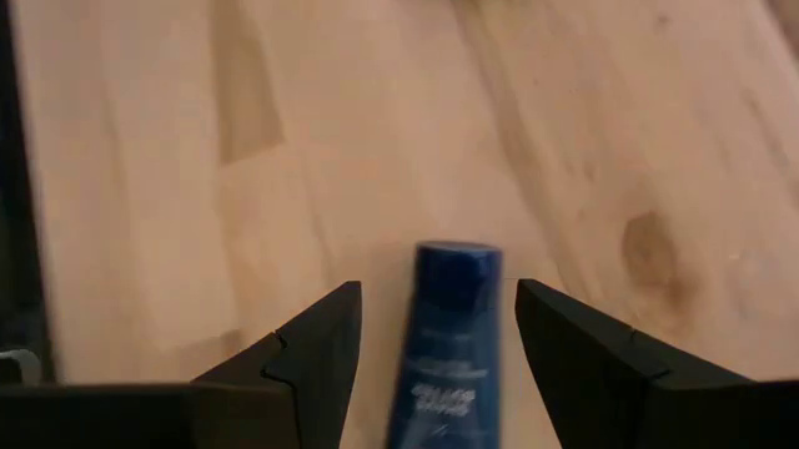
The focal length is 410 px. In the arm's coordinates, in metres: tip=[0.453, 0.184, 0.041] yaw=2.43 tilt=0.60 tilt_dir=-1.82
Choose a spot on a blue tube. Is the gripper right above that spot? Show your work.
Blue tube: pixel (452, 339)
Spot straight below the gripper: (456, 293)
Gap right in the picture ≈ -0.001 m
Gap up in the picture ≈ -0.014 m
Picture right, in the arm's axes = (cos(yaw), sin(yaw)) = (cos(2.43), sin(2.43)) = (-0.757, 0.653)
Picture up, in the arm's axes = (-sin(yaw), cos(yaw)) = (-0.653, -0.757)
Move = gap right × picture right + gap up × picture up = -0.001 × (-0.757, 0.653) + (-0.014) × (-0.653, -0.757) = (0.010, 0.010) m
Target = tip + move = (0.453, 0.184) + (0.010, 0.010) = (0.463, 0.194) m
Distance to move = √(0.010² + 0.010²) = 0.014 m
Lined up (within 0.02 m)? 0.014 < 0.02, so yes
